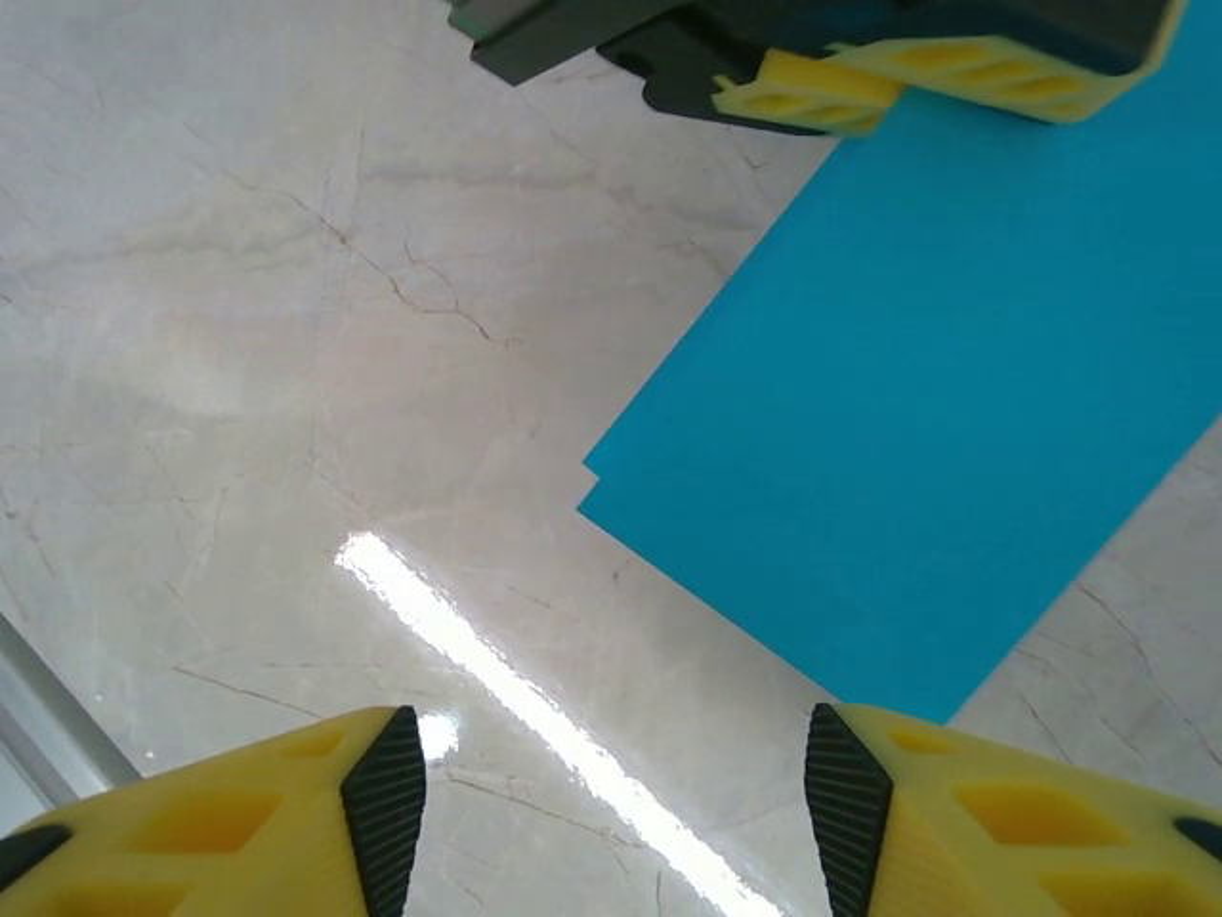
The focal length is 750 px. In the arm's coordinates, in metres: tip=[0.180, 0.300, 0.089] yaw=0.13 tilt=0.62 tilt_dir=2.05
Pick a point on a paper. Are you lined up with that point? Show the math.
Paper: at (936, 438)
Where the gripper would land if lowered vertically: (696, 654)
Error right in the image ≈ 0.052 m
Error up in the image ≈ 0.046 m
Image right, in the arm's axes = (cos(yaw), sin(yaw)) = (cos(0.13), sin(0.13)) = (0.992, 0.130)
Image up, in the arm's axes = (-sin(yaw), cos(yaw)) = (-0.130, 0.992)
Move = error right * image right + error up * image up = 0.052 * (0.992, 0.130) + 0.046 * (-0.130, 0.992) = (0.046, 0.052) m
Target = tip + move = (0.180, 0.300) + (0.046, 0.052) = (0.226, 0.352) m
Distance to move = sqrt(0.046^2 + 0.052^2) = 0.069 m
Lined up (within 0.02 m)? 0.069 >= 0.02, so no
